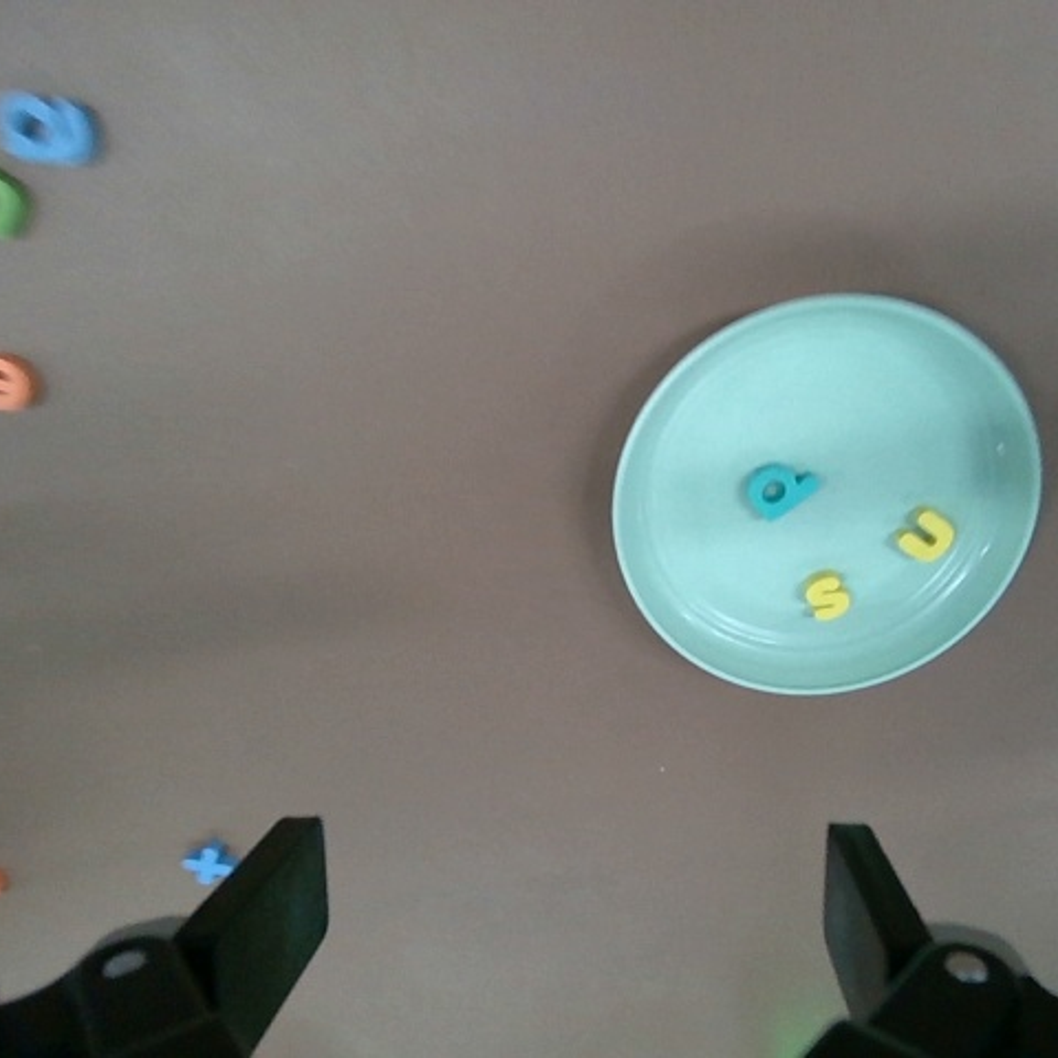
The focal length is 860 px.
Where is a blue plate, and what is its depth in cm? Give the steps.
Location: (858, 391)
Edge pixels: (631, 592), (1022, 397)
Span in the image = sqrt((1022 - 631)^2 + (592 - 397)^2) = 437 px
Physical span ≈ 19.9 cm
Distance from the camera = focal length * physical span / span in the image = 860 * 19.9 / 437 = 39.2 cm
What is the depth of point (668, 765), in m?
0.488
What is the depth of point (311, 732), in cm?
47.7
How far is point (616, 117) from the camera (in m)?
0.351
